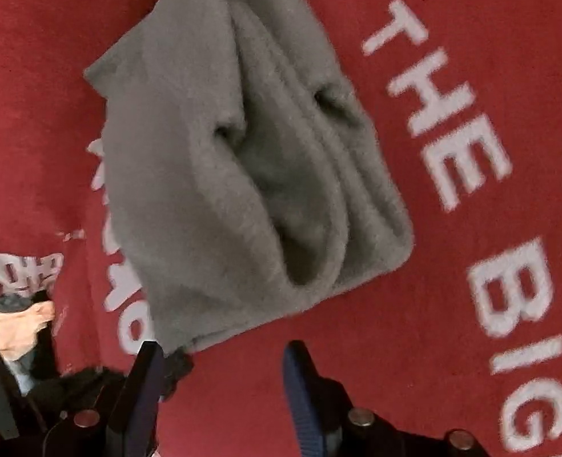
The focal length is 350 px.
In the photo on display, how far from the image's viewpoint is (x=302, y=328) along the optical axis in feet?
0.643

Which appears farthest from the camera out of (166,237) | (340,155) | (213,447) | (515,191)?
(213,447)

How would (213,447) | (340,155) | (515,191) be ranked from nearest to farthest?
1. (515,191)
2. (340,155)
3. (213,447)

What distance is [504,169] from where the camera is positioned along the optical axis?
0.399 ft

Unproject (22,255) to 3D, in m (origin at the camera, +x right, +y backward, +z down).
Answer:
(-0.573, -0.630, 0.048)

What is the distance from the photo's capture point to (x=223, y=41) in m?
0.168

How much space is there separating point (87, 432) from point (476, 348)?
147 millimetres

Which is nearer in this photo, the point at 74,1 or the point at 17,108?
the point at 74,1

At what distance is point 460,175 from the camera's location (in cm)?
13.6

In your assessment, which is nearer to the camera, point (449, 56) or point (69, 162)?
point (449, 56)

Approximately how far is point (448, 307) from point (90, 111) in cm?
38.9

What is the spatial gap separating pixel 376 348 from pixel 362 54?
0.488 feet

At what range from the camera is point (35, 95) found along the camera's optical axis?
0.287m

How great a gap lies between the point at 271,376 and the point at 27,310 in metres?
0.947

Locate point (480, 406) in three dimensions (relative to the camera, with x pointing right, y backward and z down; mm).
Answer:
(93, -125, 75)

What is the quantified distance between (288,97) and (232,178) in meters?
0.051

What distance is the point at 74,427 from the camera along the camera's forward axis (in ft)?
0.212

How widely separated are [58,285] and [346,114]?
0.856 m

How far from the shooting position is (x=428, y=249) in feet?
0.480

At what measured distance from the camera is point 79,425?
6.5 cm

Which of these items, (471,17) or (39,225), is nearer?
(471,17)

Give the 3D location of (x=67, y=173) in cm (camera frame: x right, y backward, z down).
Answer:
(-29.6, -42.6, -8.4)

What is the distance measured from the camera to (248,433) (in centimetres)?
23.1
